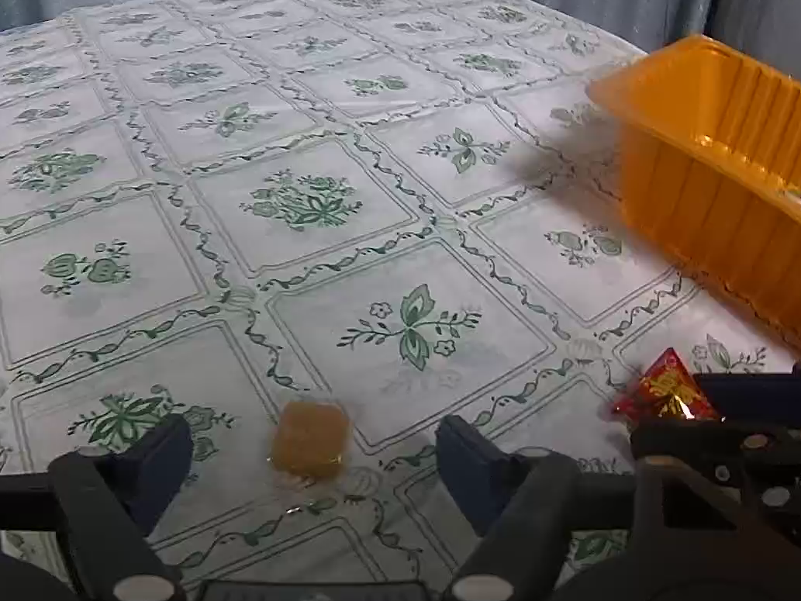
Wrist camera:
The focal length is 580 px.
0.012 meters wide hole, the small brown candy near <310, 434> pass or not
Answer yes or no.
no
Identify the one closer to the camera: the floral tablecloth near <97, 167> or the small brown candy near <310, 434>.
the small brown candy
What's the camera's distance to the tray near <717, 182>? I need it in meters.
0.191 meters
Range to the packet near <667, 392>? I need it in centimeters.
16.6 centimeters
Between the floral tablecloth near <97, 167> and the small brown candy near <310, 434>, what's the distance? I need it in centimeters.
19.7 centimeters
